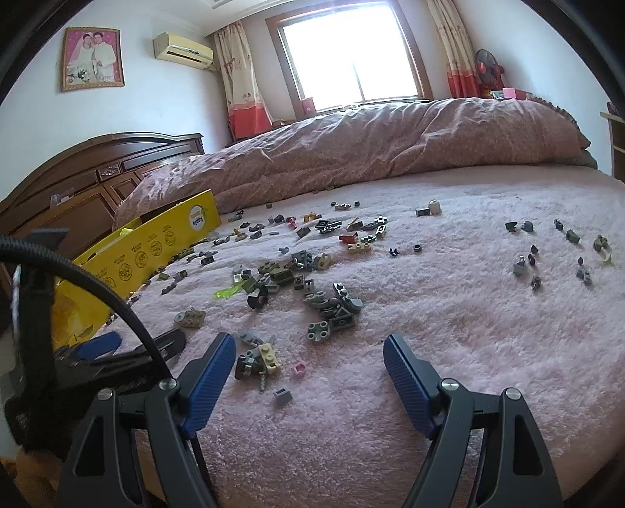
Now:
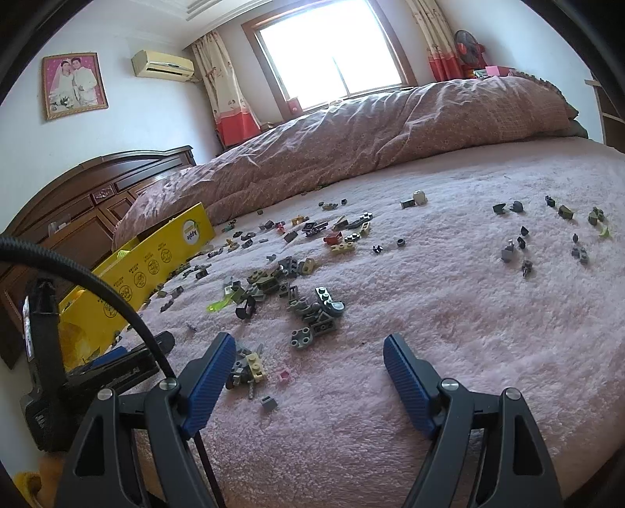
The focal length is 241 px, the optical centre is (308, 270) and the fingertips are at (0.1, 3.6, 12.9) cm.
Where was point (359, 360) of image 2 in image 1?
[378, 357]
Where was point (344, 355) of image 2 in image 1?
[362, 352]
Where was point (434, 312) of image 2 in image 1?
[452, 315]
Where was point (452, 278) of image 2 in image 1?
[468, 286]
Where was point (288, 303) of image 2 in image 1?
[303, 295]
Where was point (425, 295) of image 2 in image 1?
[442, 299]
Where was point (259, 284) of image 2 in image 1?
[273, 275]
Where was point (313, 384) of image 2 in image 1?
[330, 378]
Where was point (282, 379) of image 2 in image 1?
[297, 372]
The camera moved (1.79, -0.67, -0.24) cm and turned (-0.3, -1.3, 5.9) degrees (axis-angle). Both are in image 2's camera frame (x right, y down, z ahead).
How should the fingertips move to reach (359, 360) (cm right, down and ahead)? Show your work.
In image 1: (378, 357)
Lens distortion: too large to triangulate
Depth ~ 12.3 cm
Right of the camera ~ 2.8 cm
Down from the camera ~ 5.0 cm
Offset = (right, down, depth) - fingertips = (2.8, 5.0, 12.3) - (0.1, 3.6, 12.9) = (2.7, 1.4, -0.6) cm
If I closed now, would that point be between the fingertips? maybe
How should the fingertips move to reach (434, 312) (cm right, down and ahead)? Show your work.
In image 1: (452, 315)
Lens distortion: too large to triangulate
Depth ~ 12.6 cm
Right of the camera ~ 7.4 cm
Down from the camera ~ 2.5 cm
Offset = (right, down, depth) - fingertips = (7.4, 2.5, 12.6) - (0.1, 3.6, 12.9) = (7.3, -1.1, -0.3) cm
If I closed now, would that point be between the fingertips? no
